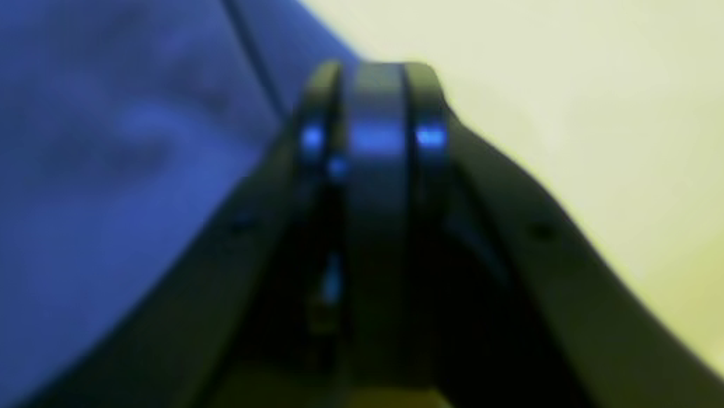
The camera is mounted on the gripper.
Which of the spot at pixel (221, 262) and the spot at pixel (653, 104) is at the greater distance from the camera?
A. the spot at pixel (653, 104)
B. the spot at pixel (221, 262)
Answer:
A.
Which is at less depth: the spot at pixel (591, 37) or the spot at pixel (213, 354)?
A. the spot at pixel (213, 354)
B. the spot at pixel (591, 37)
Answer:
A.
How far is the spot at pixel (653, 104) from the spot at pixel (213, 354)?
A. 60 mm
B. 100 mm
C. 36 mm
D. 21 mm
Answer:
B.
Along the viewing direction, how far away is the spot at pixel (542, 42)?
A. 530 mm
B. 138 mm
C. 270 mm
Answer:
B.
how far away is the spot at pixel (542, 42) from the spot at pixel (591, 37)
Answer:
9 mm
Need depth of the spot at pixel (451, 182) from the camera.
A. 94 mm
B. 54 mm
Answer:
A.
